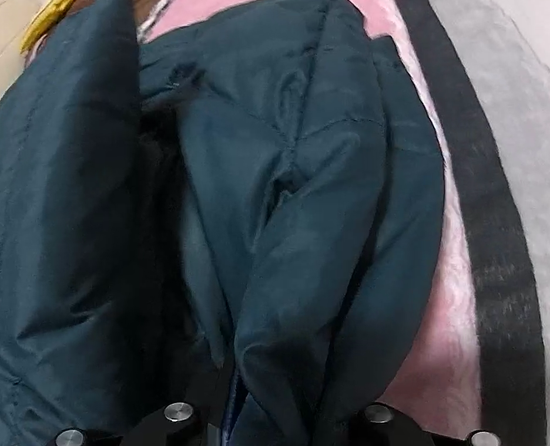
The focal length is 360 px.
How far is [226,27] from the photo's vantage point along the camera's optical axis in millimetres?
221

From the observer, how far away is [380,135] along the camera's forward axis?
13.1cm

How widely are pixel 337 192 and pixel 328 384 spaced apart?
0.06 meters

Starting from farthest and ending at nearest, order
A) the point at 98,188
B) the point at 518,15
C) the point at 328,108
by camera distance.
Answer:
the point at 518,15 > the point at 328,108 > the point at 98,188

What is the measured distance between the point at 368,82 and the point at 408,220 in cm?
6.8

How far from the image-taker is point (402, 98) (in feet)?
0.50

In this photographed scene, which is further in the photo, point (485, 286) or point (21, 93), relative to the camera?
point (21, 93)

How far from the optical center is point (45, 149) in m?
0.12

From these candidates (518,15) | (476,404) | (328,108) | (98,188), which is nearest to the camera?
(476,404)

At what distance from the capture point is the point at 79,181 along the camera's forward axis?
0.11m

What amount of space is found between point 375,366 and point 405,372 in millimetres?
24

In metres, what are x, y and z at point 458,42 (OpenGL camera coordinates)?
(0.111, 0.115, -0.182)

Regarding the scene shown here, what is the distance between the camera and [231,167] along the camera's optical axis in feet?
0.49

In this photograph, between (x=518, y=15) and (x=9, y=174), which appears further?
(x=518, y=15)

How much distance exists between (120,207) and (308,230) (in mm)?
71

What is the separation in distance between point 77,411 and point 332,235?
0.10 metres

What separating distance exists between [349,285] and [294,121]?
7.4cm

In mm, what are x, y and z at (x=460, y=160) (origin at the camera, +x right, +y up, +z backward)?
(82, 30, -144)

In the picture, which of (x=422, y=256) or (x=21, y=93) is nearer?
(x=422, y=256)

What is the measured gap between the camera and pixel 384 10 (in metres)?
0.23

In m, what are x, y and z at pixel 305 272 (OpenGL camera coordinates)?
(0.009, -0.014, -0.104)

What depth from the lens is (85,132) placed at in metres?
0.12

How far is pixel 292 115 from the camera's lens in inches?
5.85
